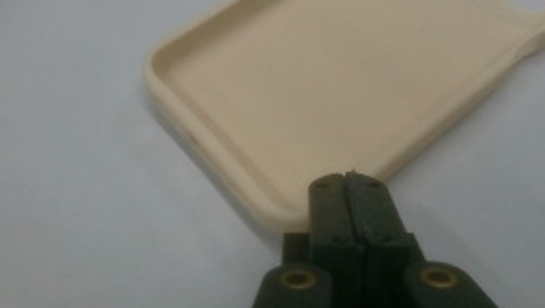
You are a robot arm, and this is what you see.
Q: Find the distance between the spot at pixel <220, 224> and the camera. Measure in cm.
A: 12.0 cm or so.
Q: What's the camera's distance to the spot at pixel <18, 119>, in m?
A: 0.145 m, roughly.
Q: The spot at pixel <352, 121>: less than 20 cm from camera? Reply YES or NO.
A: YES
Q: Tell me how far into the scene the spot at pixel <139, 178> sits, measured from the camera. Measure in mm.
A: Approximately 130 mm.
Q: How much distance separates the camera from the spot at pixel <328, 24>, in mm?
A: I'd say 153 mm.
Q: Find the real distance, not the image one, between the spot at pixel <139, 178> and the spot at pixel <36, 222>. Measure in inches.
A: I'd say 1.2 in.
